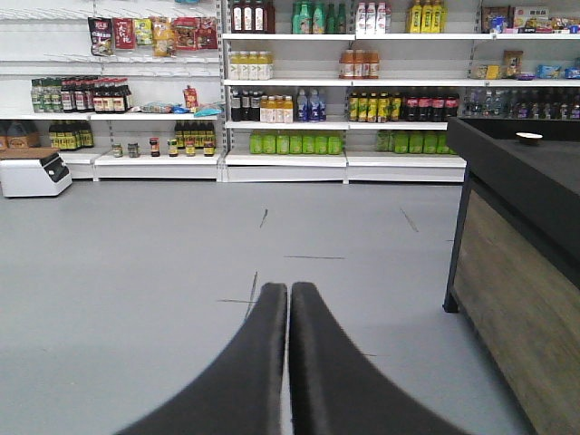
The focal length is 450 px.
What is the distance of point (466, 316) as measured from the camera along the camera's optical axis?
1.55 metres

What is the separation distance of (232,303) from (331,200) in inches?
50.37

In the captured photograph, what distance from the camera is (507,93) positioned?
3.16 meters

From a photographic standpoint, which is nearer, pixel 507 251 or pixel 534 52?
pixel 507 251

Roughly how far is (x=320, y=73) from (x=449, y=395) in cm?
253.1

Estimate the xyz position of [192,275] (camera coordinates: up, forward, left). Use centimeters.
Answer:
(-31.6, 200.5, 42.6)

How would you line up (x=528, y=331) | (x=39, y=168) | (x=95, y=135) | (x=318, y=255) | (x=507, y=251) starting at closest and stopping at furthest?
(x=528, y=331)
(x=507, y=251)
(x=318, y=255)
(x=39, y=168)
(x=95, y=135)

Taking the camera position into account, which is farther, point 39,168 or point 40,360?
point 39,168

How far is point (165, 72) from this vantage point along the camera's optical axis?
336.9 cm

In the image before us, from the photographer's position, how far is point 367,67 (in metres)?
3.14

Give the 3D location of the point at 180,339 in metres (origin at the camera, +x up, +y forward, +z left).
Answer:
(-0.476, 1.588, 0.378)

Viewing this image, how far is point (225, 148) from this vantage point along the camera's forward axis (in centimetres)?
349.4

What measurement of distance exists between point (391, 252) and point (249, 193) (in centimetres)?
115.1

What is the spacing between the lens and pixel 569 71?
10.246ft

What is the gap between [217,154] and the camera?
3.38 metres

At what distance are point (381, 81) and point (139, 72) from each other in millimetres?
1781

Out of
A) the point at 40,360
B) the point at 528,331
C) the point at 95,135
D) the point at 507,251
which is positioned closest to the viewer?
the point at 528,331

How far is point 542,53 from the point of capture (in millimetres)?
3237

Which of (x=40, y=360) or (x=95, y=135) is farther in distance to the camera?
(x=95, y=135)

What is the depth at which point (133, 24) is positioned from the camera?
3214 mm

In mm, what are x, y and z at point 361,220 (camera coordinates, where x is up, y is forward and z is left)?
(-95, 2581, -421)

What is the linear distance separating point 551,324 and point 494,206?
414 mm

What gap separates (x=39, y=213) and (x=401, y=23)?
269.0cm
